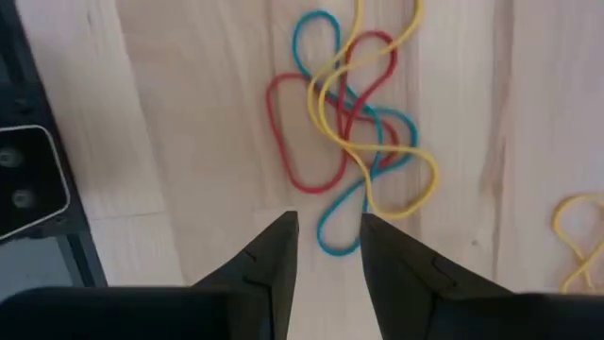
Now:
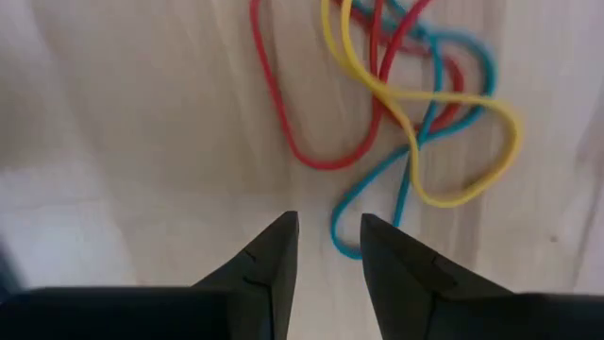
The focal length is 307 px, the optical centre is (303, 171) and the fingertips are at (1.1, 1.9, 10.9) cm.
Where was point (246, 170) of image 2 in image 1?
[261, 194]
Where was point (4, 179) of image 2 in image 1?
[100, 196]
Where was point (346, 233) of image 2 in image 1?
[327, 236]
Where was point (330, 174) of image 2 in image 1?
[315, 196]
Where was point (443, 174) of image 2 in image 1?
[389, 196]
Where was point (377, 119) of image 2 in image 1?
[343, 161]
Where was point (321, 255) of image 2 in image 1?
[311, 254]
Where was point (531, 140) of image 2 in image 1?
[446, 175]
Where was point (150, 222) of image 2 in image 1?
[197, 231]
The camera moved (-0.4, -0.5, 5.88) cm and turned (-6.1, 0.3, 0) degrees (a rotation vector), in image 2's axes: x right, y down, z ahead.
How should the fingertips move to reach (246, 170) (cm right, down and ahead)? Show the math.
Match in image 1: (261, 194)
Lens distortion: small
With the camera's turn undone = (261, 194) rotated by (6.1, -0.3, 0) degrees = (259, 161)
Parallax in x = 259 - 246 = 13 px
Pixels from centre = 259 - 303 = -44 px
Depth = (focal length · move right - pixels from centre · move ahead) / parallax = (307 · (-0.4) - (-44) · 5.88) / 13 = (-122.8 - (-258.72)) / 13 = 135.92 / 13 = 10.5 cm
Right of the camera = (x - centre x) · depth / focal length = (246 - 303) · 10.5 / 307 = -1.9 cm
Down from the camera = (y - centre y) · depth / focal length = (170 - 171) · 10.5 / 307 = 0.0 cm
Offset = (right, down, depth) - fingertips = (-1.9, 0.0, 10.5) - (1.1, 1.9, 10.9) = (-3.0, -1.9, -0.4) cm
Between the fingers? no
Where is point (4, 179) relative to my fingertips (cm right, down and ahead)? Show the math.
Match in image 1: (100, 196)
Lens distortion: small
With the camera's turn undone = (100, 196) rotated by (6.1, -0.3, 0) degrees = (98, 163)
Parallax in x = 98 - 4 = 94 px
Pixels from centre = 98 - 303 = -205 px
Depth = (focal length · move right - pixels from centre · move ahead) / parallax = (307 · (-0.4) - (-205) · 5.88) / 94 = (-122.8 - (-1205.4)) / 94 = 1082.6 / 94 = 11.5 cm
Right of the camera = (x - centre x) · depth / focal length = (4 - 303) · 11.5 / 307 = -11.2 cm
Down from the camera = (y - centre y) · depth / focal length = (179 - 171) · 11.5 / 307 = 0.3 cm
Offset = (right, down, depth) - fingertips = (-11.2, 0.3, 11.5) - (1.1, 1.9, 10.9) = (-12.3, -1.6, 0.6) cm
Between the fingers? no
